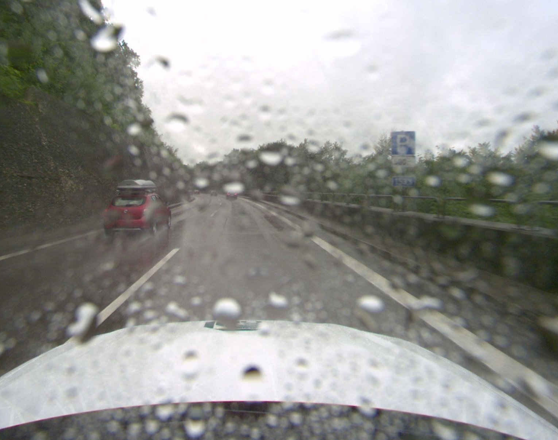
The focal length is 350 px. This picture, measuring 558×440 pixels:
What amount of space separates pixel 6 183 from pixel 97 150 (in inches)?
368

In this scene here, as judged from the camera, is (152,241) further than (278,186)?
No

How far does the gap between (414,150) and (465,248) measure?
3.65 meters

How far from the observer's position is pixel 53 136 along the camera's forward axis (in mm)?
14603

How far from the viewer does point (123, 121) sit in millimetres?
28737

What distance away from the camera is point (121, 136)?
25.7 meters

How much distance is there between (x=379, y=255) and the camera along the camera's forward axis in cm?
821

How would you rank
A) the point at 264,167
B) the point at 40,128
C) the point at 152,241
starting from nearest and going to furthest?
the point at 152,241, the point at 40,128, the point at 264,167

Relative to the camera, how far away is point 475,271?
606 cm

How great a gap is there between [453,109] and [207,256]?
267 inches

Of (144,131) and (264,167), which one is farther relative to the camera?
(264,167)

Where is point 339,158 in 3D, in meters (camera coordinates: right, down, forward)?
(1.51, -1.63, 9.50)

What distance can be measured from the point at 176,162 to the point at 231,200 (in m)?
11.1

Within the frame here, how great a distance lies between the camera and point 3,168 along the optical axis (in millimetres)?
10474

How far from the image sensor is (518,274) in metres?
5.42

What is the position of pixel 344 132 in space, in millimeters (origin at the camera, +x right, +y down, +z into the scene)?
(1646, -2286, 9446)

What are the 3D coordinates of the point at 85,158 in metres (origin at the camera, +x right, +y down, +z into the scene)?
(-10.31, -3.23, 17.20)

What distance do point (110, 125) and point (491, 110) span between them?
1000 inches

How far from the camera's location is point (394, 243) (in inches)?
340

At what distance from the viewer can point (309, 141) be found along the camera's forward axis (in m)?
44.7

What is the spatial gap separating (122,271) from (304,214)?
10461 mm

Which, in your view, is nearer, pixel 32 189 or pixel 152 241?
pixel 152 241

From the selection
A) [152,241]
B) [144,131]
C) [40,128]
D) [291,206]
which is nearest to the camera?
[152,241]
